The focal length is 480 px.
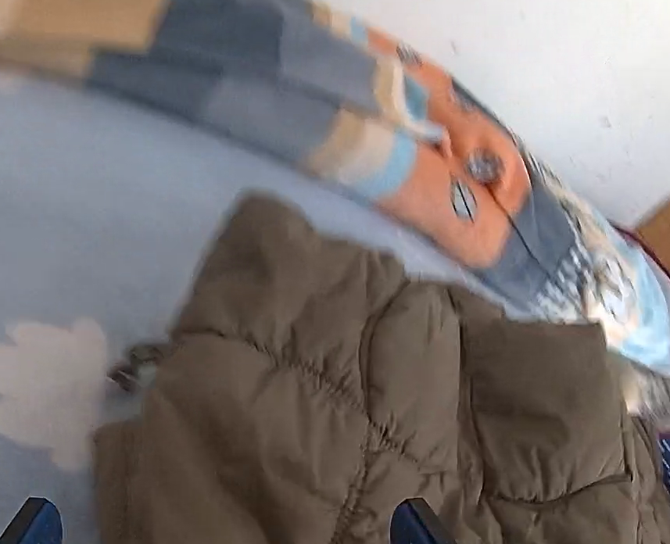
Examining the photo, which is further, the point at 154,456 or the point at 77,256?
the point at 77,256

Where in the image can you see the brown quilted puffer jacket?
(356,501)

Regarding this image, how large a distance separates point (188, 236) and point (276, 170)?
0.535ft

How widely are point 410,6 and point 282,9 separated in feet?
1.588

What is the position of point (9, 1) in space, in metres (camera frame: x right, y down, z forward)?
(-0.239, -0.242, 0.284)

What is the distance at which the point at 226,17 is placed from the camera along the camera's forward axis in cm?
38.1

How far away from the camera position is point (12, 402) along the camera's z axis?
0.166 metres

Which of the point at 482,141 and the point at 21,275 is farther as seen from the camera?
the point at 482,141

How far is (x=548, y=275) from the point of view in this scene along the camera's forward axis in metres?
0.622

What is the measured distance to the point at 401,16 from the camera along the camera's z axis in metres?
0.817

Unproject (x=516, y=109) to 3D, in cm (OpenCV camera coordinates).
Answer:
(41.3, -37.2, 98.4)

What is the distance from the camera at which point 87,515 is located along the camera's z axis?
155 millimetres

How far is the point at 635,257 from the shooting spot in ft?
2.451

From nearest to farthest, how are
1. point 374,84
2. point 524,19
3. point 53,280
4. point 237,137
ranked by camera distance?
point 53,280 → point 237,137 → point 374,84 → point 524,19

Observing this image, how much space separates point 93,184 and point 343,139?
23.7 cm

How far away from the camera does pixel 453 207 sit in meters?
0.519

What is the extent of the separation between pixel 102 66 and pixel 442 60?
2.372 feet

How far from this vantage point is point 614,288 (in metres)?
0.644
